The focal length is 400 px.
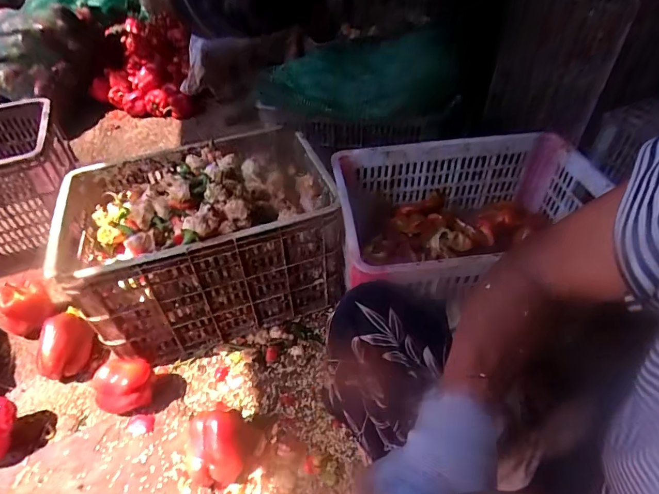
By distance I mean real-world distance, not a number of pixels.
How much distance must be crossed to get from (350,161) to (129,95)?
1.360 m

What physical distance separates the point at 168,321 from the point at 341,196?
42.0cm

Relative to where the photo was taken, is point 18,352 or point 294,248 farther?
point 18,352

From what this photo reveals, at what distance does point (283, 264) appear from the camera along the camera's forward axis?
0.773 m

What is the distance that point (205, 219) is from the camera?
2.266ft

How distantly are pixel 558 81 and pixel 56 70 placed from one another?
1.829 metres

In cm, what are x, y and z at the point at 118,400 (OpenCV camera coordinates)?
(-38.3, 27.9, 72.1)

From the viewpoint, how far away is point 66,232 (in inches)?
30.19

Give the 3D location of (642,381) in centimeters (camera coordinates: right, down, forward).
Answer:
(21.2, 9.1, 26.9)

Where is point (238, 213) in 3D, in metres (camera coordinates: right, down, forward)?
(-0.170, -0.063, 0.741)

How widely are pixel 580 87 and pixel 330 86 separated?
0.724 m

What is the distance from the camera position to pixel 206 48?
165.5 centimetres

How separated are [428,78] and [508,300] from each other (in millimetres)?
819

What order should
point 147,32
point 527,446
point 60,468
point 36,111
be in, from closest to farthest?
point 527,446 < point 60,468 < point 36,111 < point 147,32

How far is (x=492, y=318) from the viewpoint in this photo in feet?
1.124

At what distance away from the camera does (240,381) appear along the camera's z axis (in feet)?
2.665

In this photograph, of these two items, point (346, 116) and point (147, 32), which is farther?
point (147, 32)

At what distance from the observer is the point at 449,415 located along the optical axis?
28.4 centimetres

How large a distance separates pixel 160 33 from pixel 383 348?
7.369 ft

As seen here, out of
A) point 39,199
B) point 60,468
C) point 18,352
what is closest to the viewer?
point 60,468

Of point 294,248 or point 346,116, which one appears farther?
point 346,116

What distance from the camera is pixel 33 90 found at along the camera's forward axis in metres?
1.524

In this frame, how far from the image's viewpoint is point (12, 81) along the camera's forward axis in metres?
1.466
